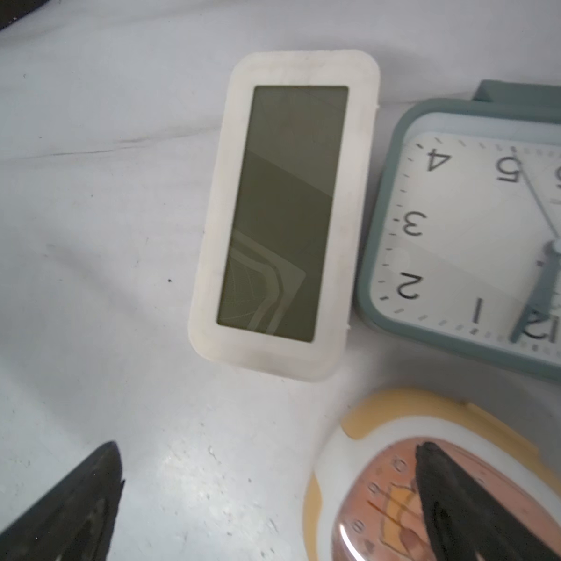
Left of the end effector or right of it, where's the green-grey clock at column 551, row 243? right
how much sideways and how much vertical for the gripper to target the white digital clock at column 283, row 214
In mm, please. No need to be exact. 5 millimetres right and 49 millimetres up
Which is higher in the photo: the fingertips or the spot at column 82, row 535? the fingertips
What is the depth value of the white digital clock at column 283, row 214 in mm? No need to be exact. 144 millimetres
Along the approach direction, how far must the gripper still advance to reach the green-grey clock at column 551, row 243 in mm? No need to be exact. 60 millimetres
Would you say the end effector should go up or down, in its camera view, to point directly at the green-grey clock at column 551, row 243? up
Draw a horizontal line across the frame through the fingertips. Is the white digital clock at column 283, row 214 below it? no
